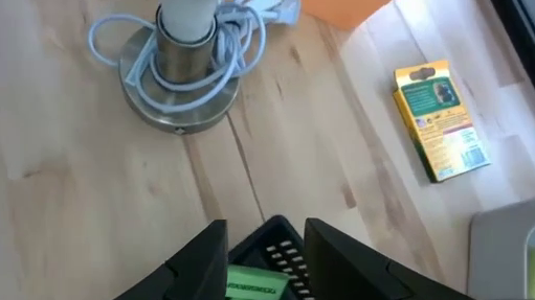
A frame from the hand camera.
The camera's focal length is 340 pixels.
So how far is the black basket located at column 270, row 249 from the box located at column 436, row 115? Close to 21.8 centimetres.
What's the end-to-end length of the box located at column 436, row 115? I'd guess 11.4 centimetres.
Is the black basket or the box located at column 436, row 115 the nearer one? The nearer one is the black basket.
